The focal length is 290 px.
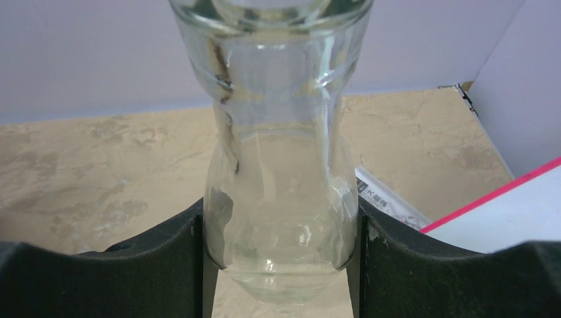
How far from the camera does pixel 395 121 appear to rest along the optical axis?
45.7 centimetres

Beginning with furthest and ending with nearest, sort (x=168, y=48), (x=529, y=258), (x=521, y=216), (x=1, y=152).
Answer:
(x=1, y=152), (x=168, y=48), (x=521, y=216), (x=529, y=258)

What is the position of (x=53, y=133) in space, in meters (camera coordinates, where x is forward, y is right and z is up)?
(0.474, -0.389, 0.051)

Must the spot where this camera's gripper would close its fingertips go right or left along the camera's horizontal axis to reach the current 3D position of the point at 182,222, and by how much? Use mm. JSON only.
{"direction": "left", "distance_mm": 33}

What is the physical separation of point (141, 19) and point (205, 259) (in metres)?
0.392

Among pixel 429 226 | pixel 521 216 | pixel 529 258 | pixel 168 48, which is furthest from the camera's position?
pixel 168 48

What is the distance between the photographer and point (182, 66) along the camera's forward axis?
1.445ft

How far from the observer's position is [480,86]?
0.494 metres

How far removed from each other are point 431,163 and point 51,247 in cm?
52.0

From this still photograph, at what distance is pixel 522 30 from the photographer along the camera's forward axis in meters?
0.404

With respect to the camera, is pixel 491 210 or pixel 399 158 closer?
pixel 491 210

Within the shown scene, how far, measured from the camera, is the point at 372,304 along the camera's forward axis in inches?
3.46

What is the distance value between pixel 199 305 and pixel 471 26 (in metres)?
0.511

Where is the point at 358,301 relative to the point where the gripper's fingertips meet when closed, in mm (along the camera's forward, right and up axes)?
(-45, 28, -35)

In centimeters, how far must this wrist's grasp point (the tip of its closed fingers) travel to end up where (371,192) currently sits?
25.8

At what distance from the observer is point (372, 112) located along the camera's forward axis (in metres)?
0.470

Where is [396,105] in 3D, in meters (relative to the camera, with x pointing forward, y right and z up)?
(0.479, 0.185, 0.098)

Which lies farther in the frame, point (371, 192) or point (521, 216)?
point (371, 192)

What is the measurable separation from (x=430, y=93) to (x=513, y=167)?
0.170 m

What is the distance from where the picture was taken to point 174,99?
489 millimetres

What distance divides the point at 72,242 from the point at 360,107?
0.456 m

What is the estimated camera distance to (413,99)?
48.4cm

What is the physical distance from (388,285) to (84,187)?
46.2cm

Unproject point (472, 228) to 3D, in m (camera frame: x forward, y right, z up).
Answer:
(0.261, 0.171, -0.060)

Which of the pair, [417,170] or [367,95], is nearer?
[417,170]

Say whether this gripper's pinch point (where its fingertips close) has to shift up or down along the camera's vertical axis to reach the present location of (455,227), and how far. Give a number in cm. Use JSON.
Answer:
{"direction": "down", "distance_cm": 4.6}

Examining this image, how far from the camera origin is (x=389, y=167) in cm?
40.7
